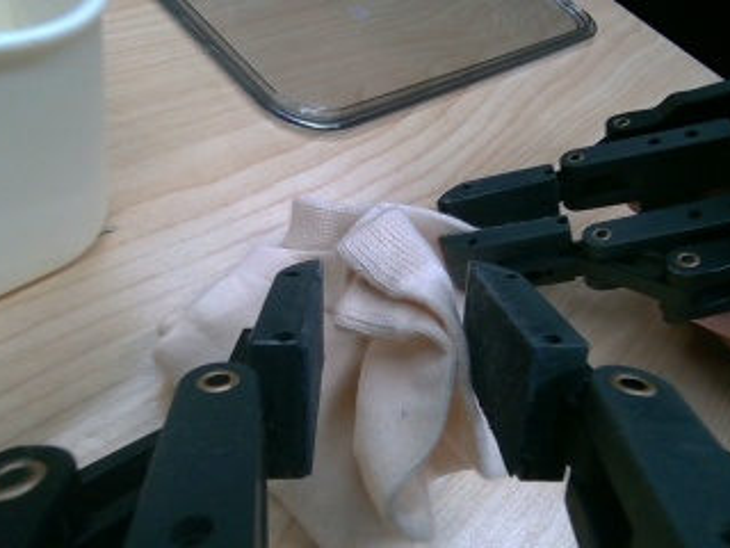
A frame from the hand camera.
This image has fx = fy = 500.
closer to camera: pixel <493, 23> or pixel <158, 357>?
Answer:
Pixel <158, 357>
Please compare pixel <589, 83> and pixel <222, 231> and say which is nearer to the camera.
Answer:
Pixel <222, 231>
Which of pixel <493, 147> and pixel <491, 286> is the camera farther from?
Answer:
Pixel <493, 147>
For this image, determine the depth of pixel <525, 323>.
Answer:
About 8 cm
Between pixel <493, 23> and pixel <589, 83>, how far is it?
Answer:
About 7 cm
